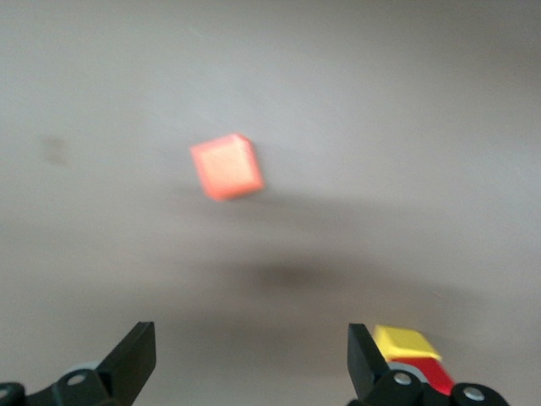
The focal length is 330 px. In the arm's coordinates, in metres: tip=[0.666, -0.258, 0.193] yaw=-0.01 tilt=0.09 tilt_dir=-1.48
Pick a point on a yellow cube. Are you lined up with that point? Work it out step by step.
Yellow cube: pixel (397, 342)
Going straight down, the gripper lands at: (262, 230)
Error right in the picture ≈ 0.144 m
Error up in the picture ≈ -0.118 m
Picture right, in the arm's axes = (cos(yaw), sin(yaw)) = (cos(-0.01), sin(-0.01)) = (1.000, -0.010)
Picture up, in the arm's axes = (-sin(yaw), cos(yaw)) = (0.010, 1.000)
Move = error right × picture right + error up × picture up = 0.144 × (1.000, -0.010) + (-0.118) × (0.010, 1.000) = (0.143, -0.119) m
New position = tip + move = (0.666, -0.258) + (0.143, -0.119) = (0.809, -0.377) m
Distance to move = √(0.143² + (-0.119)²) = 0.186 m
Lined up (within 0.02 m)? 0.186 ≥ 0.02, so no
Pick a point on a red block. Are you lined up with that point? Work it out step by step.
Red block: pixel (440, 381)
Going straight down, the gripper lands at: (262, 230)
Error right in the picture ≈ 0.165 m
Error up in the picture ≈ -0.125 m
Picture right, in the arm's axes = (cos(yaw), sin(yaw)) = (cos(-0.01), sin(-0.01)) = (1.000, -0.010)
Picture up, in the arm's axes = (-sin(yaw), cos(yaw)) = (0.010, 1.000)
Move = error right × picture right + error up × picture up = 0.165 × (1.000, -0.010) + (-0.125) × (0.010, 1.000) = (0.164, -0.127) m
New position = tip + move = (0.666, -0.258) + (0.164, -0.127) = (0.830, -0.385) m
Distance to move = √(0.164² + (-0.127)²) = 0.207 m
Lined up (within 0.02 m)? 0.207 ≥ 0.02, so no
